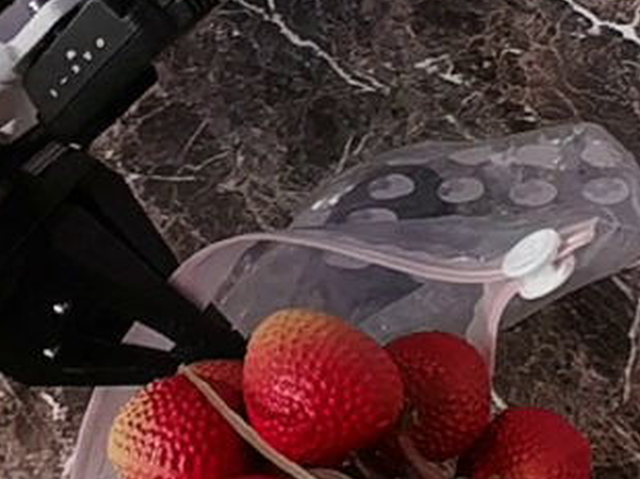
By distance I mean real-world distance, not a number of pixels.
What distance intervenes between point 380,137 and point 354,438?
41.4 centimetres

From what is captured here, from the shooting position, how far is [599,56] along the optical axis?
0.51 metres

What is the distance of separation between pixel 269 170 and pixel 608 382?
295 millimetres

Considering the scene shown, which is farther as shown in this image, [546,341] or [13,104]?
[546,341]

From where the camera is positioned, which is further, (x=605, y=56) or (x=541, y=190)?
(x=605, y=56)

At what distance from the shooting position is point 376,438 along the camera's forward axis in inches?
5.44

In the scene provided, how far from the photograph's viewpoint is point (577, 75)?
0.51m

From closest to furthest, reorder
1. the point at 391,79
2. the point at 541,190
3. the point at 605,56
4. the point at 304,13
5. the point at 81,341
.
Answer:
the point at 81,341 → the point at 541,190 → the point at 605,56 → the point at 391,79 → the point at 304,13

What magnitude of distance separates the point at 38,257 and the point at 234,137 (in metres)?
0.39

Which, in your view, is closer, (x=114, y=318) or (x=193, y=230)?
(x=114, y=318)

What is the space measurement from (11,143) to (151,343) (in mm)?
79

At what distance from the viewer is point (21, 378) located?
22.1 cm

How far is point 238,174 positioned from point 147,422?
422mm

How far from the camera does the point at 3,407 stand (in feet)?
1.67

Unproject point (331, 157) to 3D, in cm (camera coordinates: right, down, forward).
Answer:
(0.9, -6.2, 53.6)

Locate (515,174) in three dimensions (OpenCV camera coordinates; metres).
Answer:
(0.132, -0.043, 0.466)

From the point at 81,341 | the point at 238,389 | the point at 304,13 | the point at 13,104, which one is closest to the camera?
the point at 238,389

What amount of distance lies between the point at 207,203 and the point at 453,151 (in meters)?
0.19

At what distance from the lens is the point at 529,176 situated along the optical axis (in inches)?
18.14

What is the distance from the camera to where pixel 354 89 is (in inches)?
22.14

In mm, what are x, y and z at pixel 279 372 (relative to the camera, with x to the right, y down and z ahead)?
(-8, 26, 139)

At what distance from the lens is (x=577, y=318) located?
41.9cm

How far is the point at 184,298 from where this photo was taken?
0.711ft
